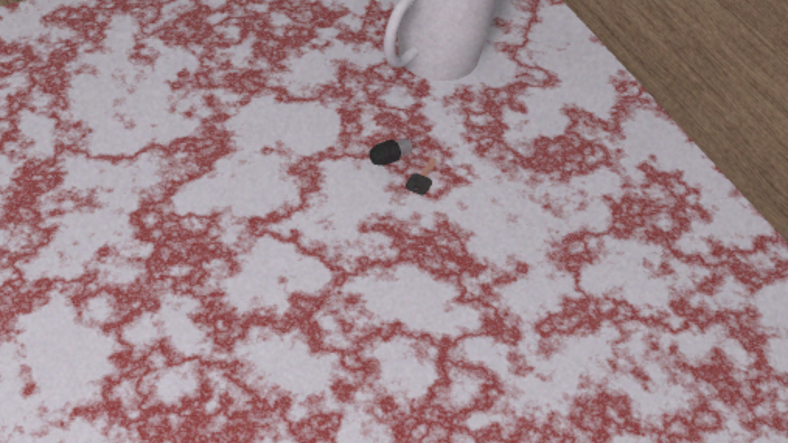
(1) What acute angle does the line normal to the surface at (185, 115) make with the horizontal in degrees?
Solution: 90
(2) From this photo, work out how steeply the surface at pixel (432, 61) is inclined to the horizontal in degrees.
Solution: 85
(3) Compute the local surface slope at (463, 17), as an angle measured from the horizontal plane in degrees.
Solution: 89
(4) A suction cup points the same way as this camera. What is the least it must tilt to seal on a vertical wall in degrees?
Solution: 49
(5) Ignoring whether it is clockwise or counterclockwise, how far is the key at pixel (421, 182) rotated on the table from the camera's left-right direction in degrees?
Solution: 64
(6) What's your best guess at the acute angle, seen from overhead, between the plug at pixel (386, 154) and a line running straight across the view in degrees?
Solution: 29
